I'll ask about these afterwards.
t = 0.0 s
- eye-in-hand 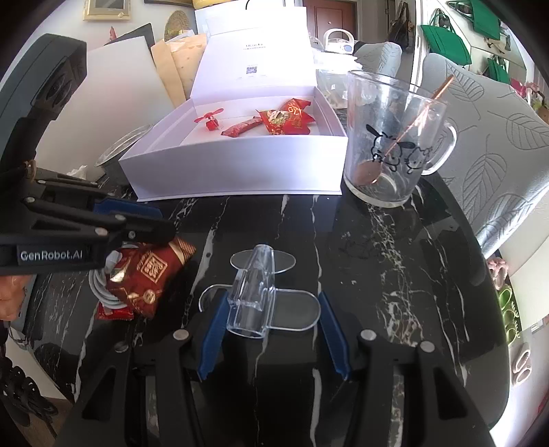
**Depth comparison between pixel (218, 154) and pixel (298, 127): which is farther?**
pixel (298, 127)

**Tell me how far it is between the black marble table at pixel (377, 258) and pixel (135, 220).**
16.4 centimetres

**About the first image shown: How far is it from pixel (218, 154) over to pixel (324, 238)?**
11.0 centimetres

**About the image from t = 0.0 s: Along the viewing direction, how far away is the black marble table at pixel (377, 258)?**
14.4 centimetres

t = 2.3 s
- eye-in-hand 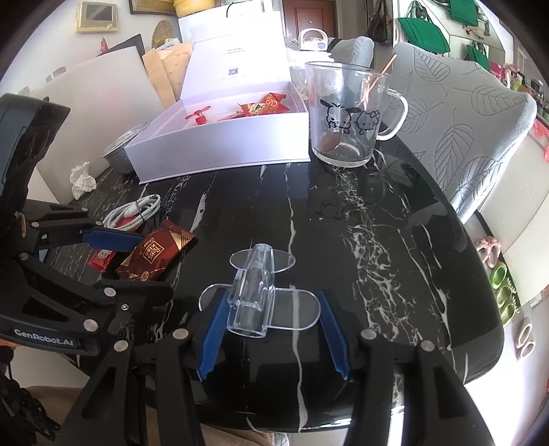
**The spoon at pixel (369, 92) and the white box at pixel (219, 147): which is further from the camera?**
the white box

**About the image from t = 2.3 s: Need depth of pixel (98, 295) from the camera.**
7.6 centimetres

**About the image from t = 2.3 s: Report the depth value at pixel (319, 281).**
13.6 centimetres

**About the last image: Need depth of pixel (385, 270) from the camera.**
13.5 centimetres

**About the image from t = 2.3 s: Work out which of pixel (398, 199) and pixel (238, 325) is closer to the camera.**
pixel (238, 325)

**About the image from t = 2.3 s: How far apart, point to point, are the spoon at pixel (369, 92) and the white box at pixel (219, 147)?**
16.1 centimetres

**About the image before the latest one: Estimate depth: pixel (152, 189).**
19.5 centimetres

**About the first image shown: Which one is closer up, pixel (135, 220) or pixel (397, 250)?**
pixel (135, 220)

